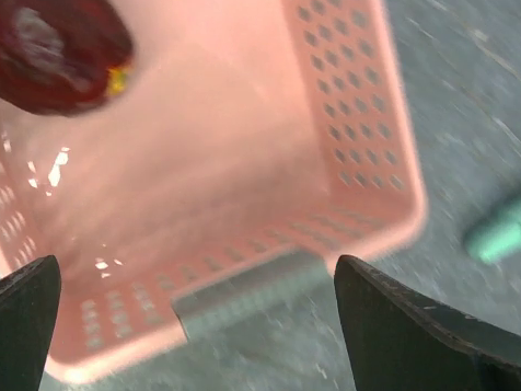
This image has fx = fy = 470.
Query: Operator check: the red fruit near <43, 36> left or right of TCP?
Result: left
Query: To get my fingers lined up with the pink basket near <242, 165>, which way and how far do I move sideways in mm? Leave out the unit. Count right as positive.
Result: 28
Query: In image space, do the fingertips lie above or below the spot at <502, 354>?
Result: above
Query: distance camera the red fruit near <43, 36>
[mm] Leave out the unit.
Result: 202
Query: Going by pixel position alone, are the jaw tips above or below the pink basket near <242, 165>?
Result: below
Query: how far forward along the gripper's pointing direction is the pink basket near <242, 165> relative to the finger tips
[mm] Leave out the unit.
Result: 135
